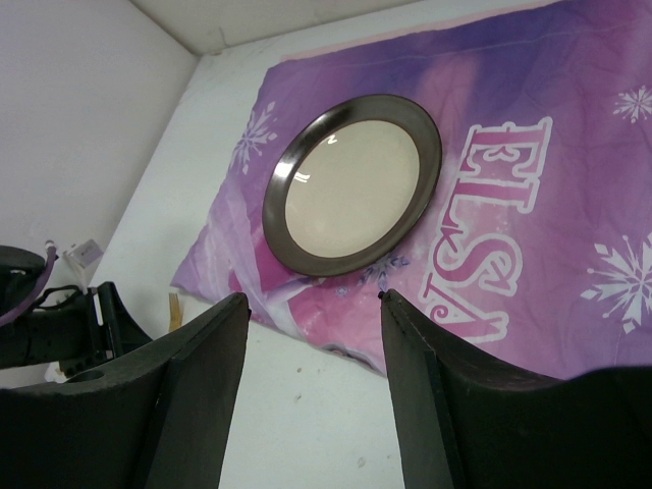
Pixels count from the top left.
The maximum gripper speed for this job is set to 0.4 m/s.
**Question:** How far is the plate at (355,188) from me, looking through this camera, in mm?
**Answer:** 447 mm

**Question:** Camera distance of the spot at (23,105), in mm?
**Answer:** 648 mm

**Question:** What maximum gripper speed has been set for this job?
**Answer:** The maximum gripper speed has been set to 0.4 m/s.

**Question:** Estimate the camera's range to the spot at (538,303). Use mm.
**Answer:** 303 mm

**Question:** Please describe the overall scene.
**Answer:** A round dish with a dark rim and a pale centre rests on a printed cloth decorated with snowflakes and large lettering. The cloth lies on a white surface beside a pale wall. Black gripper fingers extend into the lower part of the view, and dark equipment with a cable is visible at the left edge.

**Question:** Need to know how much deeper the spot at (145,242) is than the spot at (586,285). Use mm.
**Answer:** 390 mm

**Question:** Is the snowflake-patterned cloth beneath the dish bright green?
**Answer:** No, the snowflake-patterned cloth is purple and pink.

